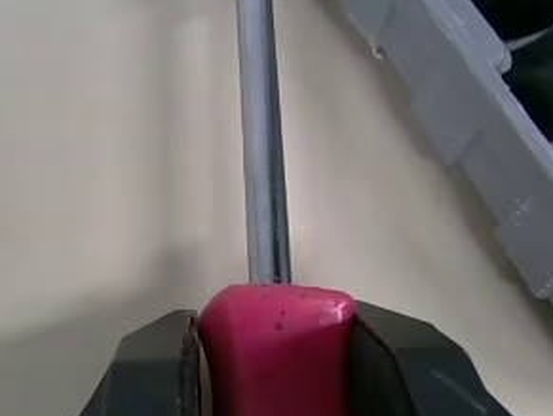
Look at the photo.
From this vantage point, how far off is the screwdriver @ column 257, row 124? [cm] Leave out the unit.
11.4
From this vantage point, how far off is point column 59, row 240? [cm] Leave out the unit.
11.4
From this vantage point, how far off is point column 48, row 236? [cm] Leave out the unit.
11.3
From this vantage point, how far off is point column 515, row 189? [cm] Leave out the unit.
11.2
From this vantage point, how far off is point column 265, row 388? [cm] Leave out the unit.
8.7
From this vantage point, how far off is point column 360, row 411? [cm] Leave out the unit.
8.4
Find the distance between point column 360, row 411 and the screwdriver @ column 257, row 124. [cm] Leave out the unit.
4.8
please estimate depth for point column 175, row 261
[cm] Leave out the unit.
11.5
